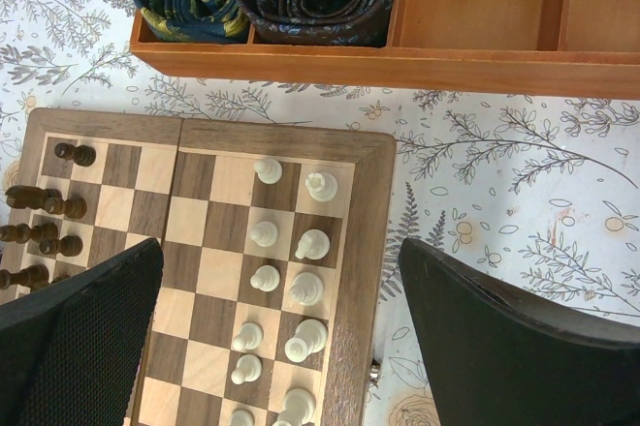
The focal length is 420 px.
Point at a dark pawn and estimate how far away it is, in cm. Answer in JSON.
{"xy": [81, 154], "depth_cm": 30.3}
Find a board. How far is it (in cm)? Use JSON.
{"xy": [202, 198], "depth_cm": 27.9}
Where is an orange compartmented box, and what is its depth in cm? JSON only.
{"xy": [544, 28], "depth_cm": 24.0}
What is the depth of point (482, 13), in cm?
26.0
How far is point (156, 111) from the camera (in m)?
0.327
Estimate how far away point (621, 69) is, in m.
0.202
